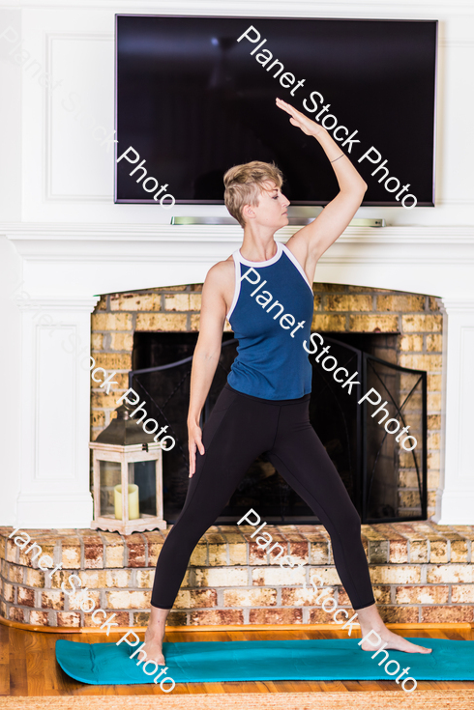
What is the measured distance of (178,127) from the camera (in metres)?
5.13

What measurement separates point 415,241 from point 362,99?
1.69 feet

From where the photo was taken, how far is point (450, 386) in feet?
18.0

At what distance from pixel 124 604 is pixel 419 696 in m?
1.20

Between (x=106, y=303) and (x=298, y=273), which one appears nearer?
(x=298, y=273)

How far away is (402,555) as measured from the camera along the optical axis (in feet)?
16.7

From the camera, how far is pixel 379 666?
171 inches

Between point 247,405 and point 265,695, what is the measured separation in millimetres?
766

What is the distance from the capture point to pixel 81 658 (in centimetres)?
443

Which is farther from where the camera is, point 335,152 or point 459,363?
point 459,363

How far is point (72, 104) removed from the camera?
5.27 metres

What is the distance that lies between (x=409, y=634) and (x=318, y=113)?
1.75 m

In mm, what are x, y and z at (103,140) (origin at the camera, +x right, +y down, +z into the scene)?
(-459, -735, 5304)

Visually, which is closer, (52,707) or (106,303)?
(52,707)

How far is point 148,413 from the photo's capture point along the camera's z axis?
565cm

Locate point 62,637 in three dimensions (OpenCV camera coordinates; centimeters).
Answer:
(-55, 88, 484)

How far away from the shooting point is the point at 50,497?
530cm

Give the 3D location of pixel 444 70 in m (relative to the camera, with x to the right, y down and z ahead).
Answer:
(0.73, -1.00, 5.43)

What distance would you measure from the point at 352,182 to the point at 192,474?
91 centimetres

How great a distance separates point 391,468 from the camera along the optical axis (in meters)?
5.84

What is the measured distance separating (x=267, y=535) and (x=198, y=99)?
1.46m
